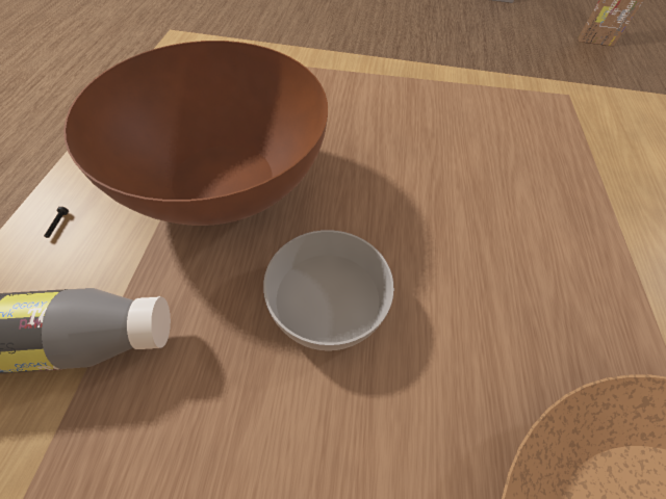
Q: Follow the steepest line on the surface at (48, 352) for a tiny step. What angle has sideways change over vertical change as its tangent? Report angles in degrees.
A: 33 deg
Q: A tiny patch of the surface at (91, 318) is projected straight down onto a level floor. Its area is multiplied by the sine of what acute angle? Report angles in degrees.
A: 67 deg
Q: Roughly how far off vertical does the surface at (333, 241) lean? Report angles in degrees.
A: 10 deg
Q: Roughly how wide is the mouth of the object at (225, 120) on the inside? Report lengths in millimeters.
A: 172 mm
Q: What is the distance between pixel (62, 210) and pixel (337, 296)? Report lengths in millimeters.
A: 223 mm
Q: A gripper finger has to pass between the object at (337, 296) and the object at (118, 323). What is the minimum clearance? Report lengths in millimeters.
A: 61 mm
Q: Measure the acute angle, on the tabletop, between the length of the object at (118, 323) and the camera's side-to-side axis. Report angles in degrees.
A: 5 deg
